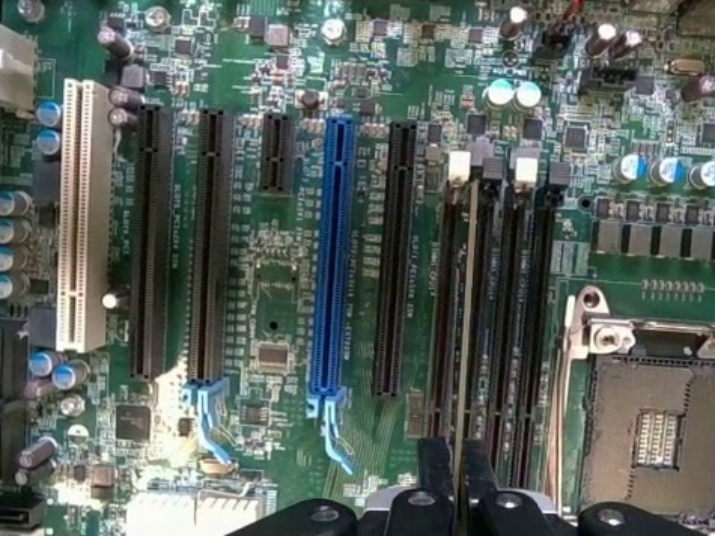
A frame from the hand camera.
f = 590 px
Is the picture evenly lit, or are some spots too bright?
It's bright overall, but some spots near the bottom left are washed out.
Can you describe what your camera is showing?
I'm looking at a green computer motherboard with several long expansion slots, a group of memory slots and a processor socket, with my black gripper at the bottom edge.
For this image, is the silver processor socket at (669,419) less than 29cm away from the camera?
Yes.
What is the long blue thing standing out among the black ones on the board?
It's an expansion card slot on the motherboard.
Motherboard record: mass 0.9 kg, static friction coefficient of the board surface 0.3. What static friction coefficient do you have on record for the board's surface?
The recorded static friction coefficient is 0.3.
